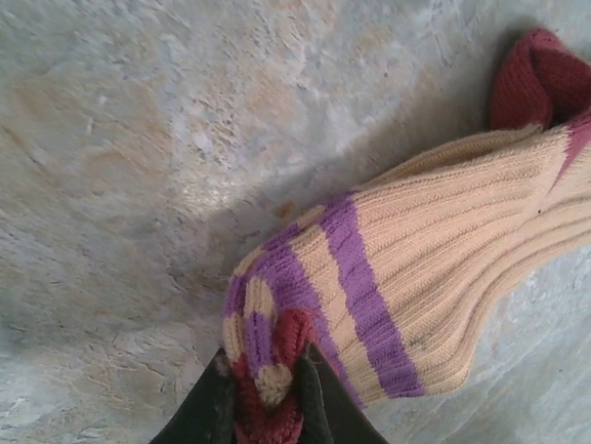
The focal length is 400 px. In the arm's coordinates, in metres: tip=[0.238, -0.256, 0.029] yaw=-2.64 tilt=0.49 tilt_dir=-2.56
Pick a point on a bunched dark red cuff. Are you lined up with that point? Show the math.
Bunched dark red cuff: at (269, 430)
Where the gripper would land: (267, 363)
Offset right in the picture ~ -0.008 m
Offset up in the picture ~ 0.000 m
Picture right, in the arm's axes = (cos(yaw), sin(yaw)) = (cos(-2.64), sin(-2.64)) = (-0.877, -0.481)
Picture up, in the arm's axes = (-sin(yaw), cos(yaw)) = (0.481, -0.877)
Move = offset right * picture right + offset up * picture up = -0.008 * (-0.877, -0.481) + 0.000 * (0.481, -0.877) = (0.007, 0.004) m
New position = tip + move = (0.238, -0.256) + (0.007, 0.004) = (0.245, -0.252) m
Length of the move = sqrt(0.007**2 + 0.004**2) = 0.008 m
Lined up (within 0.02 m)? 0.008 < 0.02, so yes
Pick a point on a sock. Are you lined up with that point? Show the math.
Sock: at (427, 275)
Where the gripper would land: (267, 363)
Offset right in the picture ~ 0.065 m
Offset up in the picture ~ -0.002 m
Picture right, in the arm's axes = (cos(yaw), sin(yaw)) = (cos(-2.64), sin(-2.64)) = (-0.877, -0.481)
Picture up, in the arm's axes = (-sin(yaw), cos(yaw)) = (0.481, -0.877)
Move = offset right * picture right + offset up * picture up = 0.065 * (-0.877, -0.481) + (-0.002) * (0.481, -0.877) = (-0.058, -0.030) m
New position = tip + move = (0.238, -0.256) + (-0.058, -0.030) = (0.180, -0.286) m
Length of the move = sqrt((-0.058)**2 + (-0.030)**2) = 0.065 m
Lined up (within 0.02 m)? 0.065 >= 0.02, so no
